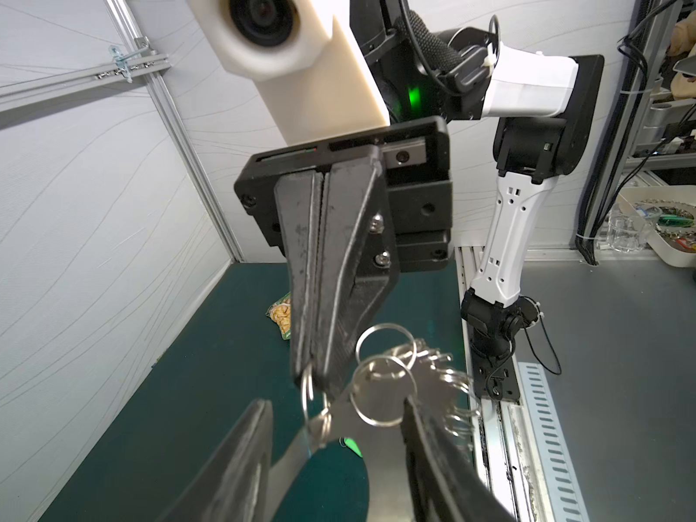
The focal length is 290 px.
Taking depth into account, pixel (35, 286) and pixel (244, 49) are 69.7 centimetres apart.
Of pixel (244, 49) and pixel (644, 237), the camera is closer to pixel (244, 49).
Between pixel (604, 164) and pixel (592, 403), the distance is 43.6 centimetres.
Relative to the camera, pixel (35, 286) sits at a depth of 51.2 centimetres.
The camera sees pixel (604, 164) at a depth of 61.2 centimetres.
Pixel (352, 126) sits 13.0 centimetres from the camera.
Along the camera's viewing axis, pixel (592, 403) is 49.1 centimetres out.
